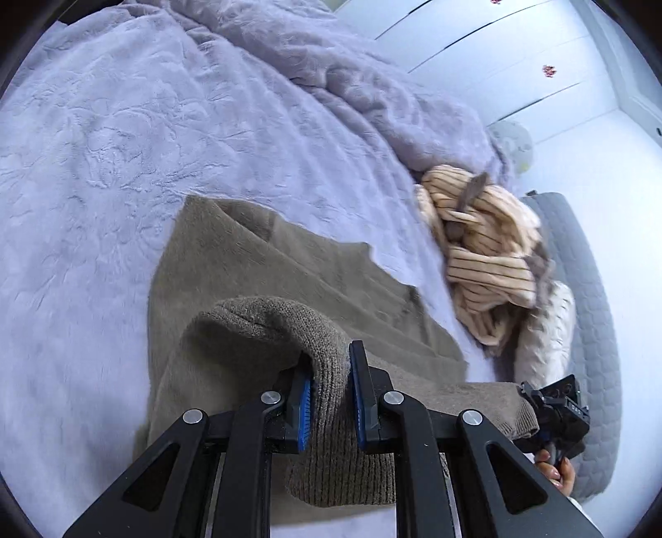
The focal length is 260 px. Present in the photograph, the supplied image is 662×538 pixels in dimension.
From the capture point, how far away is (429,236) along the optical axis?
452 millimetres

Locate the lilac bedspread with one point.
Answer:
(104, 145)

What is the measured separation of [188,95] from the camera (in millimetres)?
175

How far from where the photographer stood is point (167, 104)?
159mm

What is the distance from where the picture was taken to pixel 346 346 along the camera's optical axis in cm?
10.7

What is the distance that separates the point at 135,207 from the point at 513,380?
795 millimetres

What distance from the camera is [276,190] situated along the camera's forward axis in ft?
0.756

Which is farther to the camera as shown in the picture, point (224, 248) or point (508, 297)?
point (508, 297)

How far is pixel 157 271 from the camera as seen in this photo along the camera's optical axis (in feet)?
0.472

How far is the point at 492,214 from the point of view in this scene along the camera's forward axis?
404mm

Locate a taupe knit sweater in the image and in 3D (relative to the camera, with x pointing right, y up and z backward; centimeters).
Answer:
(265, 265), at (-5.0, 1.2, -18.3)

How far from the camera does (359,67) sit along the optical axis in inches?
13.54

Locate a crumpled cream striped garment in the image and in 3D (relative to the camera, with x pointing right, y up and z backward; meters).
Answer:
[484,253], at (0.285, 0.053, -0.419)

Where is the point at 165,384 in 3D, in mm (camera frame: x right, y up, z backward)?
(-98, -60, -117)

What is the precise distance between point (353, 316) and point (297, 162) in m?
0.176

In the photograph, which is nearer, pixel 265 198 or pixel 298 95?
pixel 265 198

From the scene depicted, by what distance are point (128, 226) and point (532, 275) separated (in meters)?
0.551

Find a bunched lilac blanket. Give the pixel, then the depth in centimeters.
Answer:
(352, 70), 34.0 centimeters

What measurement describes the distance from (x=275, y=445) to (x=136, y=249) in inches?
6.16

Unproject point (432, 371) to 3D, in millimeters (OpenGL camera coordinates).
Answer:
(143, -128, -331)

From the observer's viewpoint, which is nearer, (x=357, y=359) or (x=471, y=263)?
(x=357, y=359)
